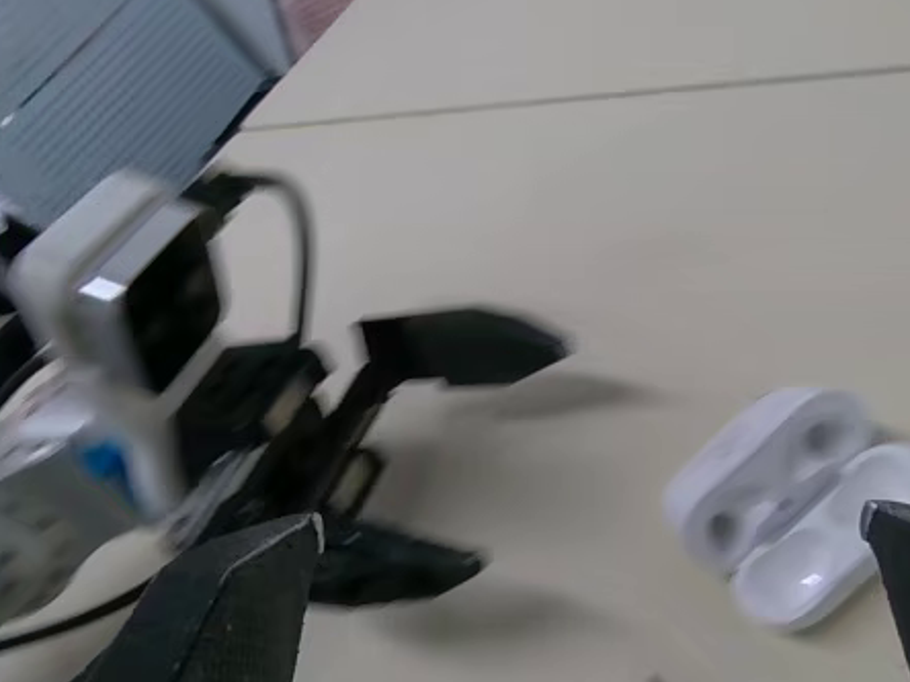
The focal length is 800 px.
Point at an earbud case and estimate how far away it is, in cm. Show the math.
Position in the image: (769, 498)
Endpoints: (725, 574), (873, 426)
Apparent size = √((873 − 725)² + (574 − 426)²) = 209 px
True size ≈ 5.2 cm
Distance from the camera = focal length × true size ÷ apparent size = 800 × 5.2 ÷ 209 = 19.9 cm
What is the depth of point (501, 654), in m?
0.227
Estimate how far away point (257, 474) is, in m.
0.237
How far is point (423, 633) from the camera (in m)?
0.251
